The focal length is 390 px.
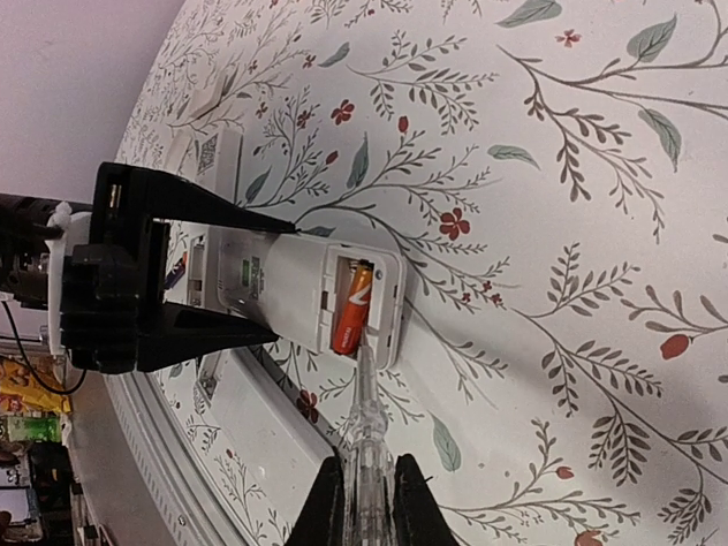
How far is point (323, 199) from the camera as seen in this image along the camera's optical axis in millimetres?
219

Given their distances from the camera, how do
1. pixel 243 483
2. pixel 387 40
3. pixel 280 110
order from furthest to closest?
pixel 280 110 → pixel 243 483 → pixel 387 40

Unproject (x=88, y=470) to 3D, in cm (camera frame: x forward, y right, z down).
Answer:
(53.4, -50.3, 36.1)

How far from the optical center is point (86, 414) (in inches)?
21.02

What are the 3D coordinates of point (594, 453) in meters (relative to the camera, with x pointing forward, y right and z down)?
(0.114, 0.083, 0.065)

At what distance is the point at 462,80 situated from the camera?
0.170 meters

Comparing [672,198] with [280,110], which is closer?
[672,198]

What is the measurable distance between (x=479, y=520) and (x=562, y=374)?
70 millimetres

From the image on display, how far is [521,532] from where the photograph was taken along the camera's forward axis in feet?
0.408

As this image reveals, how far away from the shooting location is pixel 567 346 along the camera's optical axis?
12.8 centimetres

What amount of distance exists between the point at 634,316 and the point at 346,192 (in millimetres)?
151

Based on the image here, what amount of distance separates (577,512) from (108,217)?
234 millimetres

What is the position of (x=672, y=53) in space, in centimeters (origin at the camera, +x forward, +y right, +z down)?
(10.7, 12.4, -8.8)

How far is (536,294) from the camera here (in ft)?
0.455

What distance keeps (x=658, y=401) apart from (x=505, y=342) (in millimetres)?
64

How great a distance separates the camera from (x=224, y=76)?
333 mm

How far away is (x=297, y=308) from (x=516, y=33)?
172 millimetres

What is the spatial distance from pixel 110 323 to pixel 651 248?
17.5 centimetres

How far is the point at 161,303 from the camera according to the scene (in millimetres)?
215

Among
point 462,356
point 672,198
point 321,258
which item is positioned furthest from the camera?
point 321,258

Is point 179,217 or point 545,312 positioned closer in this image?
point 545,312

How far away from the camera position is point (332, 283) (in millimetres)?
178
